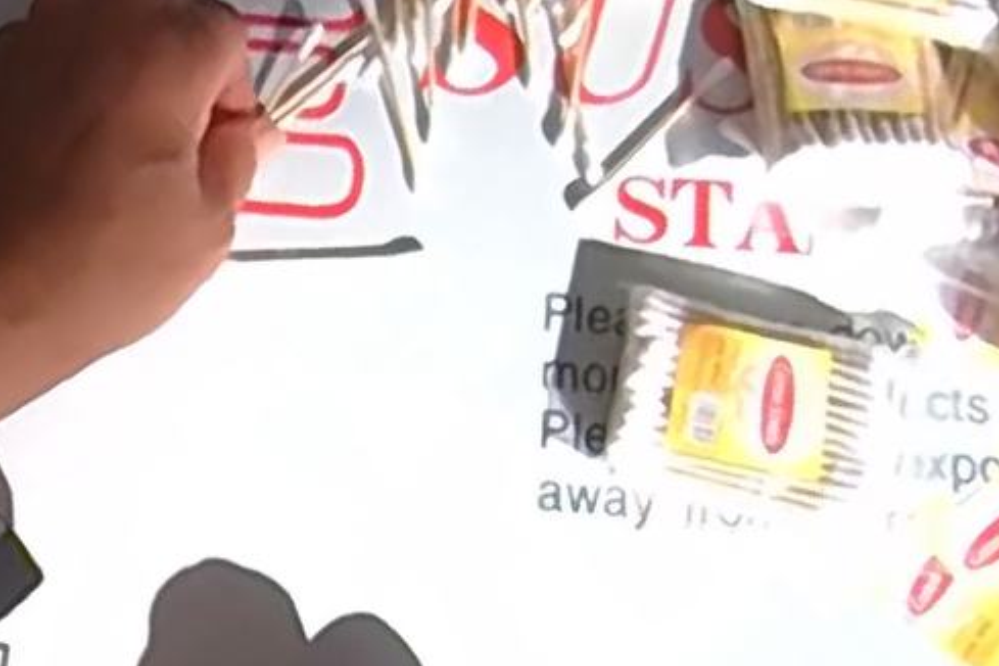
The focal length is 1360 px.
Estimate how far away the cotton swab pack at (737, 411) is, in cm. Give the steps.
Endpoints: (617, 380), (870, 425)
True span ≈ 7.5 cm
Span in pixels = √((870 − 617)² + (425 − 380)²) = 257 px
Depth = focal length × true span ÷ span in pixels = 1360 × 7.5 ÷ 257 = 39.7 cm
